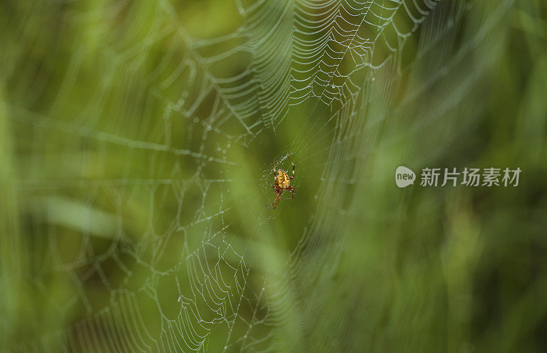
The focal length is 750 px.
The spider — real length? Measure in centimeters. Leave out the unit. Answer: 2.1
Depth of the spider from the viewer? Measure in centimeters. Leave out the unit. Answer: 29.7
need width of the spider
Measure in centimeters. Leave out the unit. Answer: 1.2
